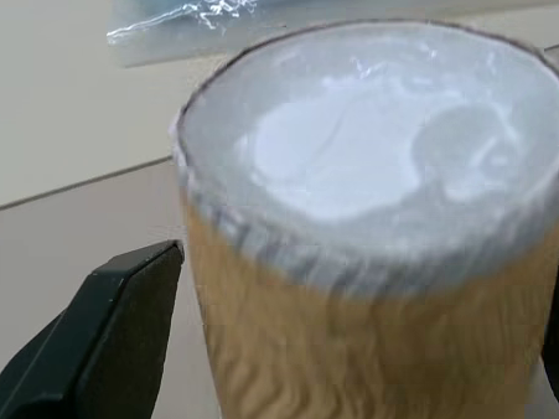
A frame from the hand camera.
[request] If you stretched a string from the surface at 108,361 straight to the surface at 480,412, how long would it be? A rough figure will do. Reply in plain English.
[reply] Roughly 2 in.
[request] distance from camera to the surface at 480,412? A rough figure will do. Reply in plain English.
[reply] 3 in.
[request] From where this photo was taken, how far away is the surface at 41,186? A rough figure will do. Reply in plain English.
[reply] I'd estimate 8 in.
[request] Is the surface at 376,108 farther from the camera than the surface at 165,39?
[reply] No.
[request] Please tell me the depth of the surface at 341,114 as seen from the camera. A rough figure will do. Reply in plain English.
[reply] The surface at 341,114 sits about 3 in away.
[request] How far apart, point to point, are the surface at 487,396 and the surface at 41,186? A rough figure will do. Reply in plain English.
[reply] Roughly 7 in in a straight line.
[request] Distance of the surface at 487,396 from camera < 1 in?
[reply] No.
